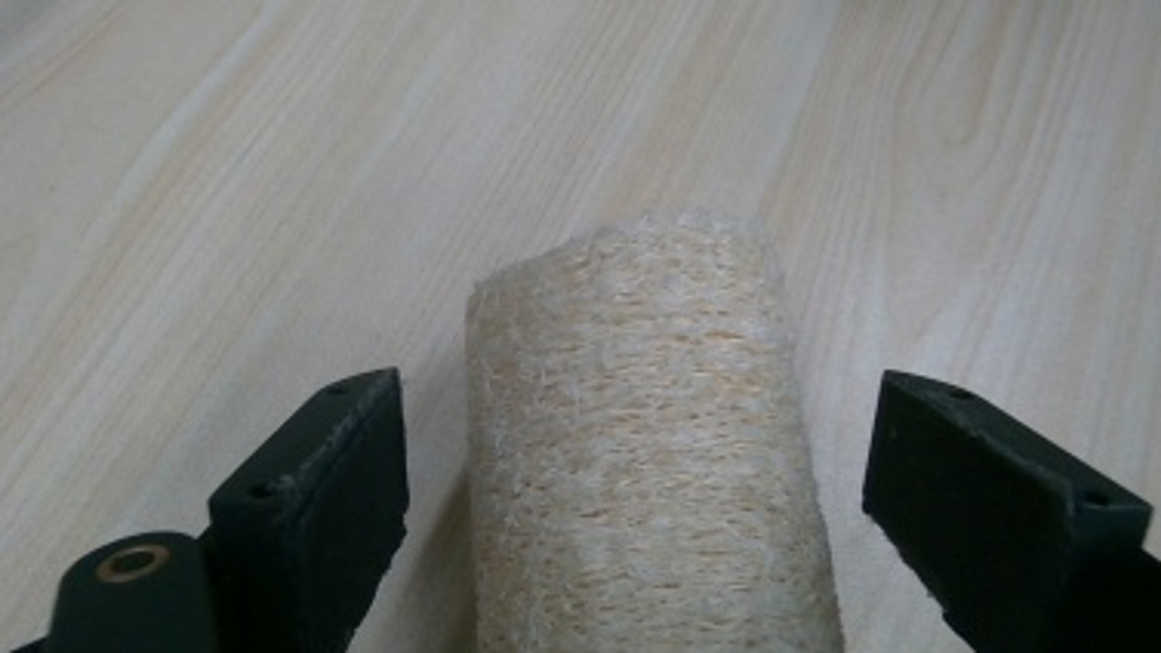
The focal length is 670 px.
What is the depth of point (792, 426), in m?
0.083
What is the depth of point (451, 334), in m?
0.131
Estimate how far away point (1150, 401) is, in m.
0.133
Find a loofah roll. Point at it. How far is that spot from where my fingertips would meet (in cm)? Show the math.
Where the fingertips would meet: pixel (636, 414), depth: about 11.4 cm
Loofah roll: pixel (657, 596), depth: about 7.2 cm
Ahead = object depth - fingertip depth = 7.2 - 11.4 = -4.2 cm
Right of the fingertips: about -0.1 cm
Down from the fingertips: about 1.7 cm
Total distance = sqrt(ahead^2 + right^2 + down^2) = sqrt((-4.2)^2 + (-0.1)^2 + 1.7^2) = 4.5 cm
